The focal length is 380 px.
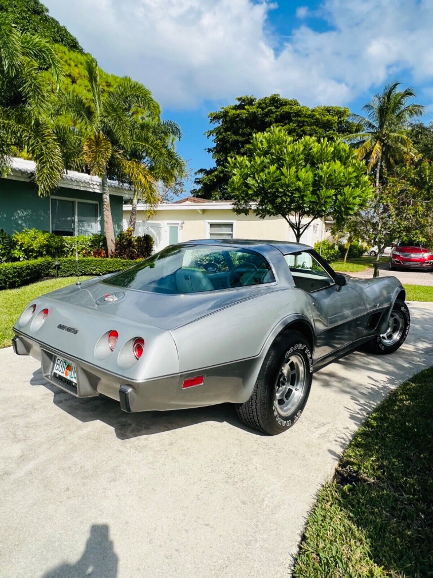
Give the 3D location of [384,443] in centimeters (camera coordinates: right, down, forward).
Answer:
(126, 116, 284)

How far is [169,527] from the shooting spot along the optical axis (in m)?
2.02

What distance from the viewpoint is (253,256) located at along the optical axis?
132 inches

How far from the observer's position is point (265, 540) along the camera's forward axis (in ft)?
6.41

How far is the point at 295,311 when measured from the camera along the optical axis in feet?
9.95

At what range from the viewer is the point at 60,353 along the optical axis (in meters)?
2.60

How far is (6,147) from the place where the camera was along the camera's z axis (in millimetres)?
9195

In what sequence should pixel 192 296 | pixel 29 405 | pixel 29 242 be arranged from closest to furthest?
pixel 192 296, pixel 29 405, pixel 29 242

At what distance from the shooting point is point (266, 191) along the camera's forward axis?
9672mm

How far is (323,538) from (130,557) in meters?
0.98

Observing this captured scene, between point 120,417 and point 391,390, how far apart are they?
2.70 meters

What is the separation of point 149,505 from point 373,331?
11.0 feet

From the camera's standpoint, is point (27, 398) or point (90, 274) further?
point (90, 274)

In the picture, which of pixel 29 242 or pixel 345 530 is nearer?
pixel 345 530

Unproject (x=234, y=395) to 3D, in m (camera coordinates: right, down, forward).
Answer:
(0.12, 0.72, 2.59)

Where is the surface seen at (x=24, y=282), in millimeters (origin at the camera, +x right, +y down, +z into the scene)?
(-4802, -167, 9508)

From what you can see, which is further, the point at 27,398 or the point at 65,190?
the point at 65,190

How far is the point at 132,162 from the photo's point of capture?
13.4 meters

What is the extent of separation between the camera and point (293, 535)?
78.4 inches

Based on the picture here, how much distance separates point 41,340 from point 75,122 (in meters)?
14.3

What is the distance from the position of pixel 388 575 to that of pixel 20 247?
11121 mm

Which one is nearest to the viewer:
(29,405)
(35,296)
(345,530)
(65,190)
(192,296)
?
(345,530)

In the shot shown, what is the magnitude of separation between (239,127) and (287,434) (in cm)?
2916
